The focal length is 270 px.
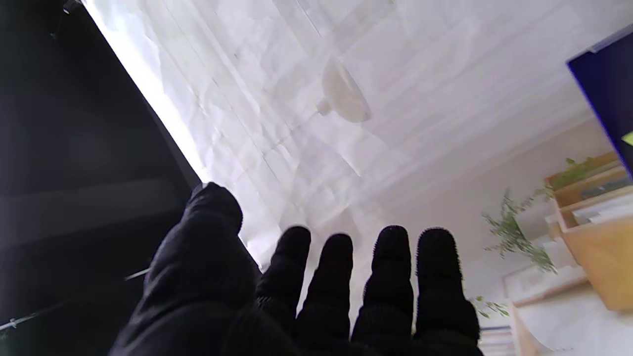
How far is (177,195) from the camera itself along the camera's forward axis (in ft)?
8.064

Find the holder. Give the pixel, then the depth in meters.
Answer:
[606,84], 0.213 meters

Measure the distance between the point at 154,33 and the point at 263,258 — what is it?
0.679 m

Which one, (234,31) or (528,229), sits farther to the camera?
(234,31)

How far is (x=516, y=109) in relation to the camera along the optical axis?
0.476 meters

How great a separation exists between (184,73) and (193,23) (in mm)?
120

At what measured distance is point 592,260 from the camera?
0.487 metres

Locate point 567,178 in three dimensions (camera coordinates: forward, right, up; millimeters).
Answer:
(486, 468, 20)

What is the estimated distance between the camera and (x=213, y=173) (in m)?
0.757

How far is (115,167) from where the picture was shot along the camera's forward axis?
2188 mm

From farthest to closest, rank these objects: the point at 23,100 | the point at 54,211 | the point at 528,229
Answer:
the point at 23,100, the point at 54,211, the point at 528,229

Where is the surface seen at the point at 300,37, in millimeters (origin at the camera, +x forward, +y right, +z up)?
(550, -20, 310)

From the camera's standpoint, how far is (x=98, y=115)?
7.523 feet

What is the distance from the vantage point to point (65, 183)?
1867mm

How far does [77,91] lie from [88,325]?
6.237ft

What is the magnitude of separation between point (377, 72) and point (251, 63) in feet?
0.921

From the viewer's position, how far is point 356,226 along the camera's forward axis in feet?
2.069

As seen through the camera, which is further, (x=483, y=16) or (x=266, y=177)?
(x=266, y=177)
